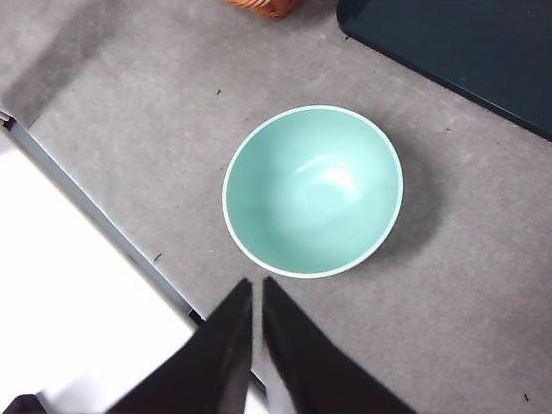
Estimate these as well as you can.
**Give me the depth of the teal bowl at [314, 191]. I need it in mm. Answer in JSON.**
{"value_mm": 354}

**is the teal bowl at [314, 191] over 70 mm wide
Answer in JSON.**
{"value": true}

